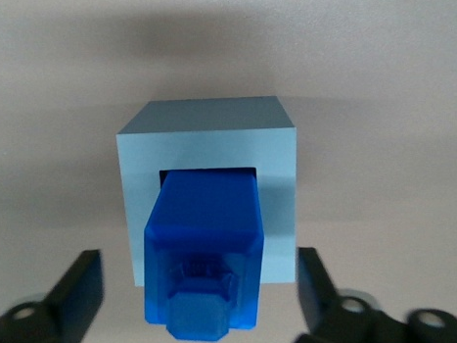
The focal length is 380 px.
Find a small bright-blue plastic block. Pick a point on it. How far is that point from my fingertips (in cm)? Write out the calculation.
Where the fingertips would meet: at (202, 250), depth ≈ 15.5 cm
Small bright-blue plastic block: at (204, 236), depth ≈ 14.4 cm
Forward = object depth - fingertip depth = 14.4 - 15.5 = -1.1 cm
Right of the fingertips ≈ 0.1 cm
Down from the fingertips ≈ -0.9 cm
Total distance = sqrt(forward^2 + right^2 + down^2) = sqrt((-1.1)^2 + 0.1^2 + (-0.9)^2) = 1.4 cm
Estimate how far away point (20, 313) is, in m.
0.10
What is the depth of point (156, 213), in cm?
15.6
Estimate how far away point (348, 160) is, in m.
0.28
